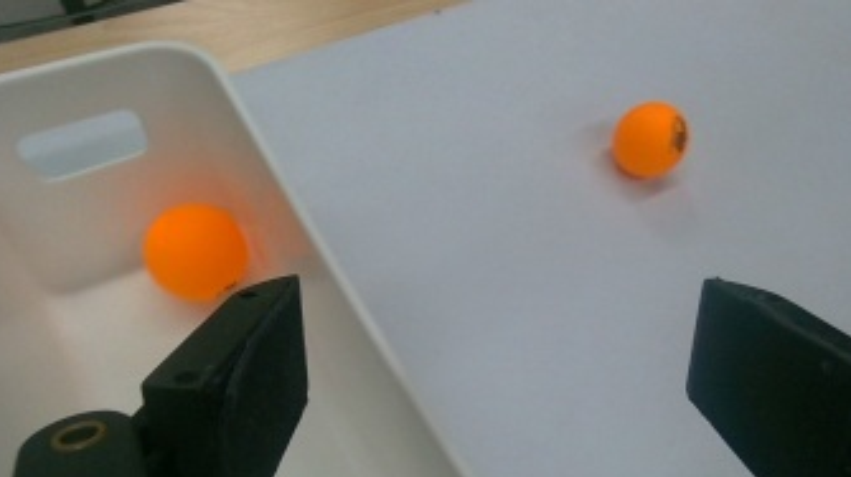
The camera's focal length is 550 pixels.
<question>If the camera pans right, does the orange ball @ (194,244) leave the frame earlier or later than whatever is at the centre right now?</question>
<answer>earlier</answer>
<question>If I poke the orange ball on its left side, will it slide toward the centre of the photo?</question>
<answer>yes</answer>
